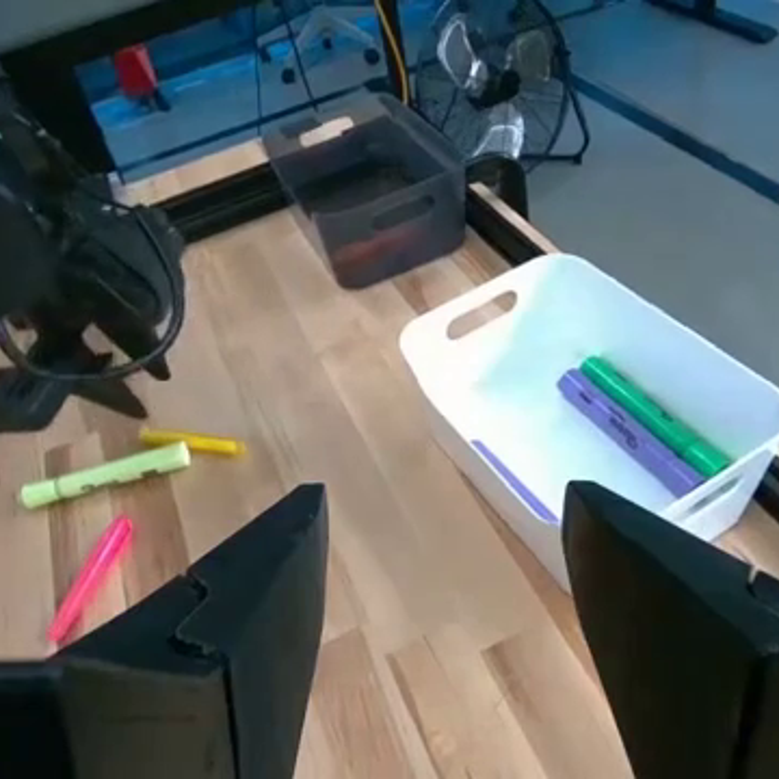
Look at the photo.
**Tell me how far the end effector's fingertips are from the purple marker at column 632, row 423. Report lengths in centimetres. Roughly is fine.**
I'd put it at 35 centimetres.

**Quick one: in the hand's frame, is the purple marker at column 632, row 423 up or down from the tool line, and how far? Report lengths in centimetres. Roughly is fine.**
Move the gripper 12 centimetres down.

